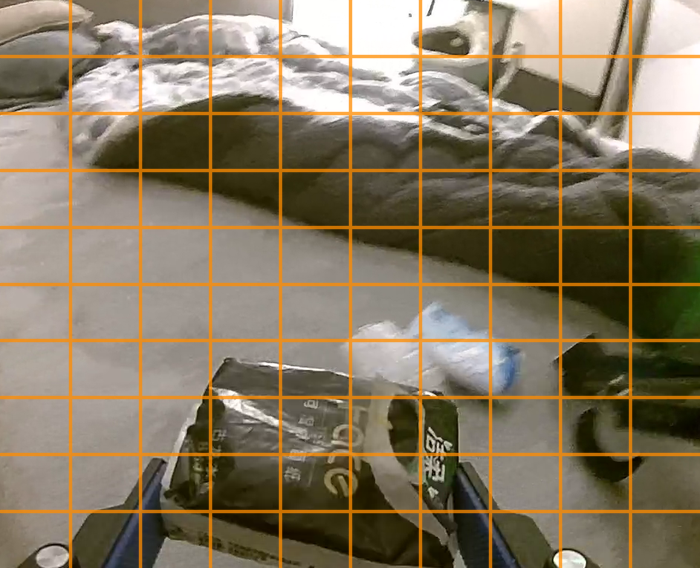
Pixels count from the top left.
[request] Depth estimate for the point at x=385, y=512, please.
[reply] 8.9 cm, roughly.
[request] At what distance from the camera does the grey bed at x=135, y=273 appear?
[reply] Maybe 31.0 cm.
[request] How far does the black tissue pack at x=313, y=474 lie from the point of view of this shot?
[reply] Estimated at 9.4 cm.
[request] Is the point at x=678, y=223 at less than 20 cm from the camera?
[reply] No
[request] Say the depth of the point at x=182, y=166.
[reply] It's roughly 44.8 cm from the lens.
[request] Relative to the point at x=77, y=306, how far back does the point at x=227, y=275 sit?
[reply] Just about 5.5 cm.
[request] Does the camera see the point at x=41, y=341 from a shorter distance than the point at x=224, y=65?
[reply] Yes
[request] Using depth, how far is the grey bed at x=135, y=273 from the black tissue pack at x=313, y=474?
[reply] roughly 26.7 cm
